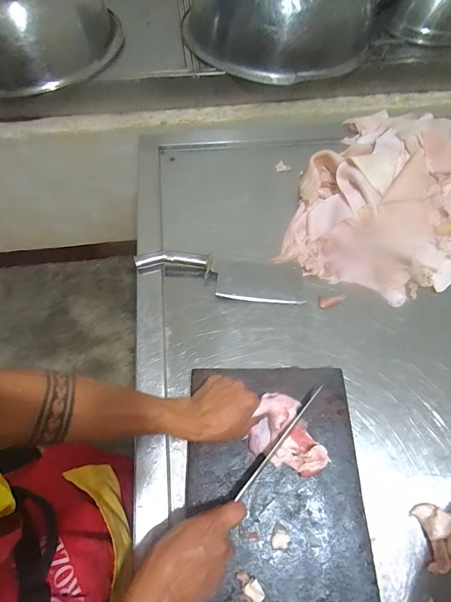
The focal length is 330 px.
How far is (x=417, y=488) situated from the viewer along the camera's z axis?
19.59 inches

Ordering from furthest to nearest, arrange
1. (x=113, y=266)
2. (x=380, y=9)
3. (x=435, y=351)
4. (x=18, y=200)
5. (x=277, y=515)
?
(x=113, y=266) → (x=18, y=200) → (x=380, y=9) → (x=435, y=351) → (x=277, y=515)

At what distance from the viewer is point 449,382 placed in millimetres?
587

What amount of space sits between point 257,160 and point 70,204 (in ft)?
3.115

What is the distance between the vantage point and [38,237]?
1.533m

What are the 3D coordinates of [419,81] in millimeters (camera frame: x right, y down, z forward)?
(662, -745, 1126)

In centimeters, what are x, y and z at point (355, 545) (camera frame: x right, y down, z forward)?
(17.6, 33.0, 44.7)

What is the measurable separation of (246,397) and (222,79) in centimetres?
101.1

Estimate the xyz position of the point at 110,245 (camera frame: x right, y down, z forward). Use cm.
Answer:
(-55.2, -26.7, 159.2)

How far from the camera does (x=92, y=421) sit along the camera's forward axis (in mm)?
368

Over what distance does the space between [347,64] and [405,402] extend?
1.009m

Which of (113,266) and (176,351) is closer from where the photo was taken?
(176,351)

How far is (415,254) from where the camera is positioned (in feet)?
2.149

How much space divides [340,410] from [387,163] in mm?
525

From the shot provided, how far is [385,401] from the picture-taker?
0.564m

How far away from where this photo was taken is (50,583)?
35.2cm

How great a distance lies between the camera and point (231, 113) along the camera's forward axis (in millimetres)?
1102

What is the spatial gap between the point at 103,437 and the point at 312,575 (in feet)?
1.084

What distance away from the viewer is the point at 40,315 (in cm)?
158.1

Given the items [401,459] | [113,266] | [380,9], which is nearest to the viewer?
[401,459]

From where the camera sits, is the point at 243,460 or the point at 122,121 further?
the point at 122,121

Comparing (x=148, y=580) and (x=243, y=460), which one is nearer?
(x=148, y=580)

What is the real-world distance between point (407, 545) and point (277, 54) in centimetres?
120.7
